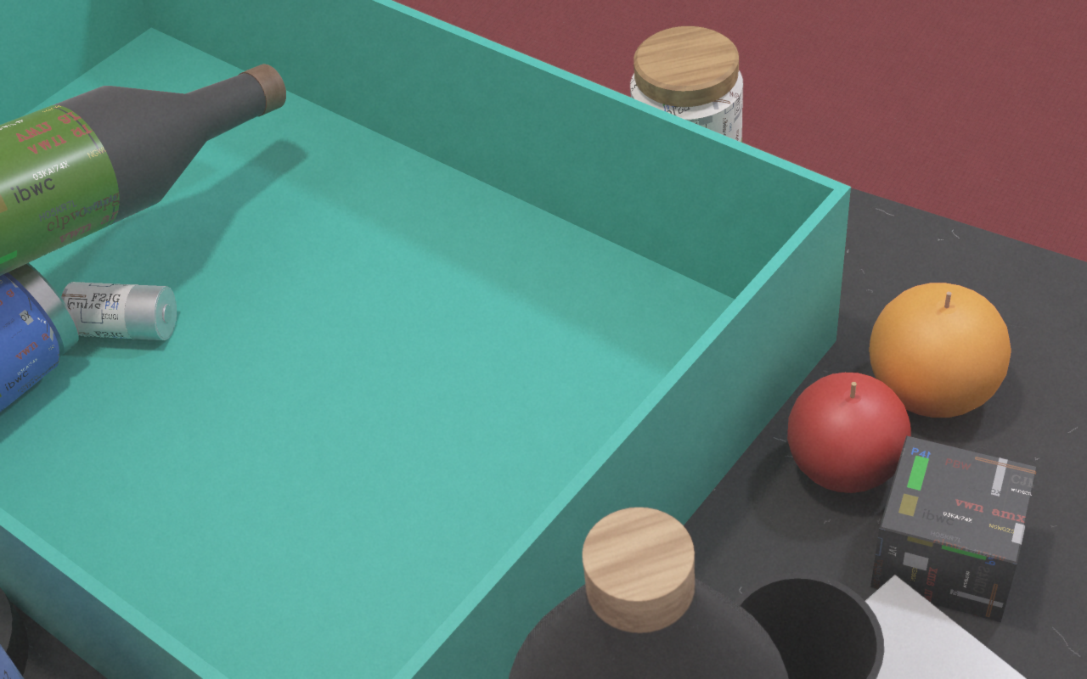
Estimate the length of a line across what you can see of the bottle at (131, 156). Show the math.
Actual span ≈ 7.3 cm
Endpoints: (100, 87), (153, 204)
Span in pixels = √((153 − 100)² + (204 − 87)²) = 128 px
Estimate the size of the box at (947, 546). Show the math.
Actual span ≈ 7.7 cm
Endpoints: (933, 603), (971, 452)
Span in pixels = √((971 − 933)² + (603 − 452)²) = 156 px
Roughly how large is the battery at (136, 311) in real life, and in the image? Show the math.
Actual span ≈ 6.3 cm
Endpoints: (69, 308), (176, 313)
Span in pixels = √((176 − 69)² + (313 − 308)²) = 107 px
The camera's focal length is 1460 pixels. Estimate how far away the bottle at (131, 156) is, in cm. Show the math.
Distance = focal length × actual span ÷ span in pixels = 1460 × 7.3 ÷ 128 = 83.3 cm
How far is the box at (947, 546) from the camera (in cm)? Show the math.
Distance = focal length × actual span ÷ span in pixels = 1460 × 7.7 ÷ 156 = 72.1 cm
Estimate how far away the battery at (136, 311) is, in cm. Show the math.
Distance = focal length × actual span ÷ span in pixels = 1460 × 6.3 ÷ 107 = 86.0 cm
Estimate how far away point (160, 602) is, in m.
0.76
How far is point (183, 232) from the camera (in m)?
0.96
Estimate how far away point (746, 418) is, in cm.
78.0
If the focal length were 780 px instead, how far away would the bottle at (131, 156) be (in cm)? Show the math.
Distance = focal length × actual span ÷ span in pixels = 780 × 7.3 ÷ 128 = 44.5 cm
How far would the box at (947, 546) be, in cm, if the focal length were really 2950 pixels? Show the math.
Distance = focal length × actual span ÷ span in pixels = 2950 × 7.7 ÷ 156 = 145.6 cm
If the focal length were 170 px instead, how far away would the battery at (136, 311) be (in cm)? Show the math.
Distance = focal length × actual span ÷ span in pixels = 170 × 6.3 ÷ 107 = 10.0 cm
